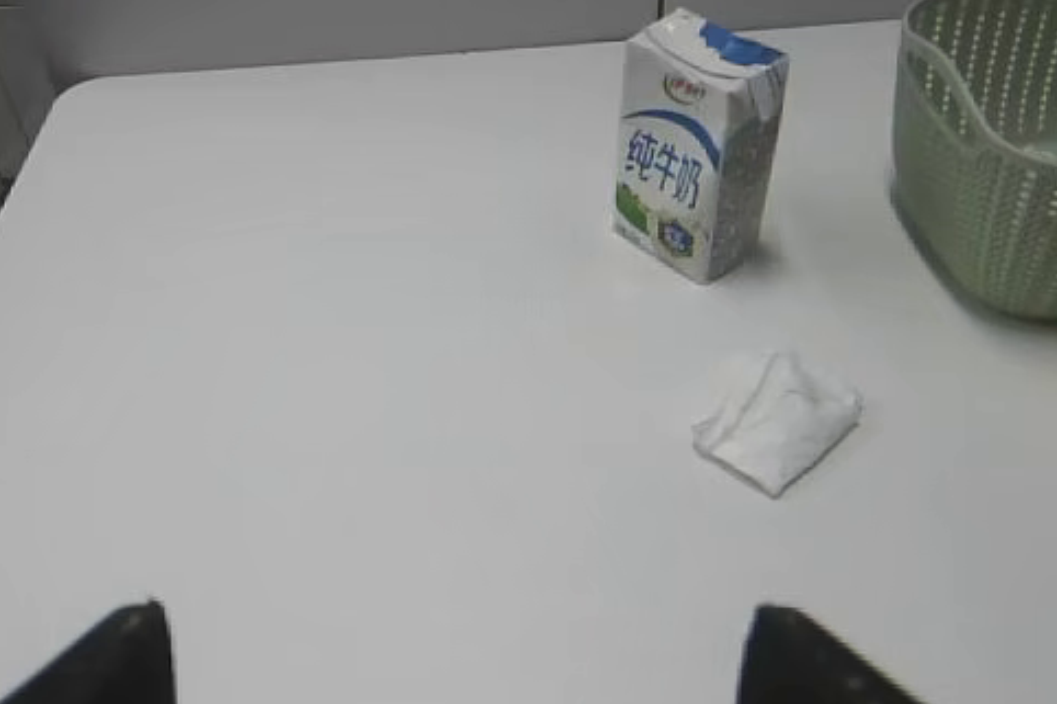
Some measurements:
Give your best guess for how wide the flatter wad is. About 2.1in.
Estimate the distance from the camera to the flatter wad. 16.9in or so.
